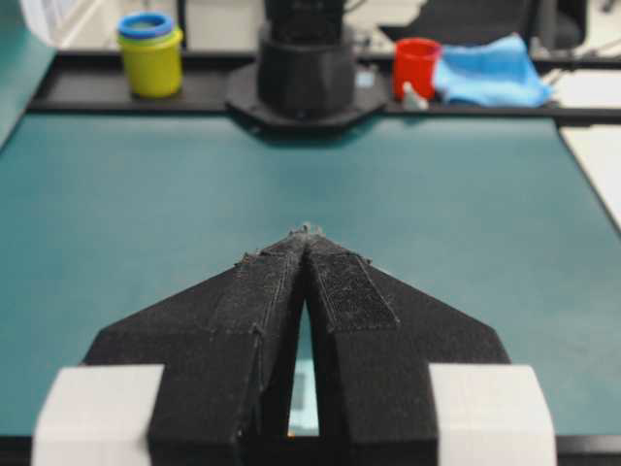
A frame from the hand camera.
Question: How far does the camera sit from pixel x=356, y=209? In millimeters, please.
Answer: 679 mm

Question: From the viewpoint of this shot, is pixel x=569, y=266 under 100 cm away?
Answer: yes

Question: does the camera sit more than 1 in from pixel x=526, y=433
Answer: yes

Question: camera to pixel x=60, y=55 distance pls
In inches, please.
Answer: 40 in

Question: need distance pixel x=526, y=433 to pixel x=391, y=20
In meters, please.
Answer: 1.79 m

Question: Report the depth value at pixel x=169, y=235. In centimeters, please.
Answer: 63 cm

